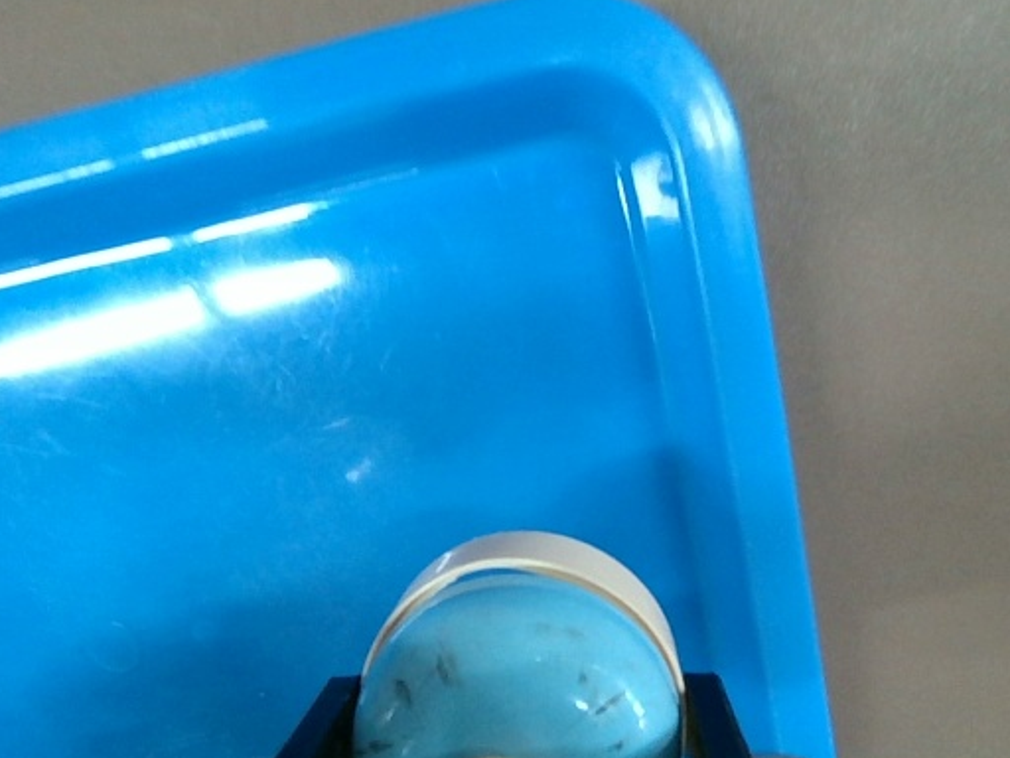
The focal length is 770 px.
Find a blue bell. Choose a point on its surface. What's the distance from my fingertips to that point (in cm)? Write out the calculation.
Where the fingertips would meet: at (522, 705), depth ≈ 16.4 cm
Blue bell: at (521, 721), depth ≈ 12.0 cm
Ahead = object depth − fingertip depth = 12.0 − 16.4 = -4.4 cm
Right of the fingertips ≈ 0.3 cm
Down from the fingertips ≈ -1.4 cm
Distance = √(ahead² + right² + down²) = √((-4.4)² + 0.3² + (-1.4)²) = 4.6 cm
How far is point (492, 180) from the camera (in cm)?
18.2
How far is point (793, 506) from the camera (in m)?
0.168
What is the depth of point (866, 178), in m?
0.179
